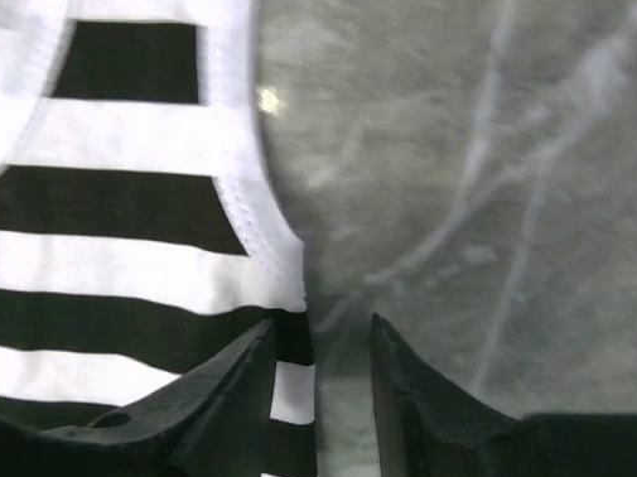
Robot, is the striped cloth at pixel (109, 239) under 0.1m from your finger tips? Reply YES or NO.
=> YES
